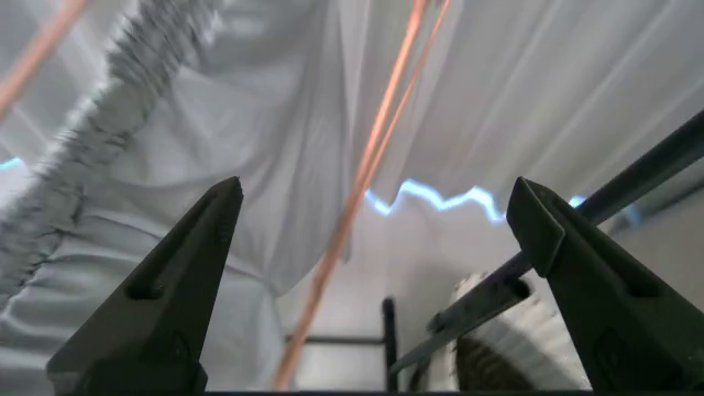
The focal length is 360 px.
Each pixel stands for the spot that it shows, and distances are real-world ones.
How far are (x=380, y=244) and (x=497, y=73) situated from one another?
2.055 ft

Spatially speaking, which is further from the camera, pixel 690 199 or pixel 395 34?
pixel 690 199

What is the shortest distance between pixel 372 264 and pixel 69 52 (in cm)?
98.0

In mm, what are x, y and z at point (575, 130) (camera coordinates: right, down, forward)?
(629, -186, 972)

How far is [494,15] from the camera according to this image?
734mm

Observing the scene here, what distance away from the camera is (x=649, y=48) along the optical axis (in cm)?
76.8

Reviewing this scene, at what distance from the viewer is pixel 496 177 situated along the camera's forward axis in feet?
3.979

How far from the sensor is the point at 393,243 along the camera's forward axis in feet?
3.953

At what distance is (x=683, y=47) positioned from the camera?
76.9 cm

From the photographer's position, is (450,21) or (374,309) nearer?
(450,21)

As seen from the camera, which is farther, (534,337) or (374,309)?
(374,309)

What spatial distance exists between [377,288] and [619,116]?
0.825m

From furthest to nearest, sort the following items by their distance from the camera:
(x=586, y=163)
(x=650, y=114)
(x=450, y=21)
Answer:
1. (x=586, y=163)
2. (x=650, y=114)
3. (x=450, y=21)

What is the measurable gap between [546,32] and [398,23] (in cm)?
32.1

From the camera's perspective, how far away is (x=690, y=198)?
1.088 meters

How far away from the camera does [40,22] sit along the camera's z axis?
779mm

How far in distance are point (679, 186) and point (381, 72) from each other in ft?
3.649

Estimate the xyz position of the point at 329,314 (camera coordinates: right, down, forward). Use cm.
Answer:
(-5.3, 34.6, 106.4)

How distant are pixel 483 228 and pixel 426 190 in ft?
0.797

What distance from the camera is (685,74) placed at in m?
0.824

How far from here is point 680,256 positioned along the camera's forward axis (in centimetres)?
109.1

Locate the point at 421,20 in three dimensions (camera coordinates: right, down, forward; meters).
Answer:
(0.153, -0.365, 0.730)

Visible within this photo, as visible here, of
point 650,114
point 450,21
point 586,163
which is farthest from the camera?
point 586,163
